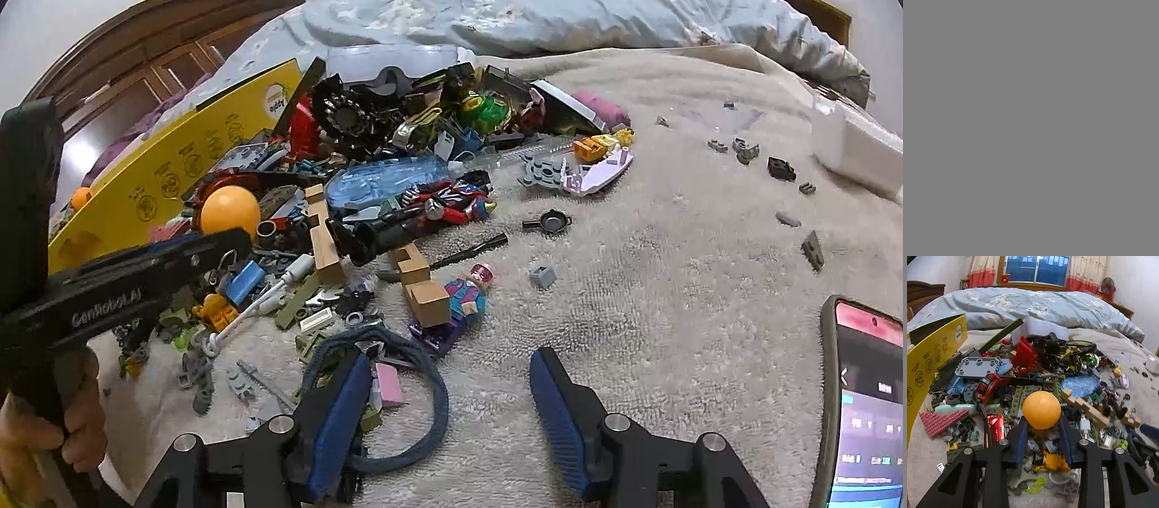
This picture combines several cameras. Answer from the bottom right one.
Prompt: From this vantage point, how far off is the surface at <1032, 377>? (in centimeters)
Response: That's 18.3 cm.

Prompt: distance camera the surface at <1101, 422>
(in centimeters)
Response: Estimated at 13.0 cm.

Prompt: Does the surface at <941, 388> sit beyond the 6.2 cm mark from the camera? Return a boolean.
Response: true

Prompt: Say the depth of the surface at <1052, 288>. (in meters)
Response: Around 1.753 m.

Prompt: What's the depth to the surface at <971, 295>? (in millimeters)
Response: It's 530 mm away.

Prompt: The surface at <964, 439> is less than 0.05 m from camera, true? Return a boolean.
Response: false

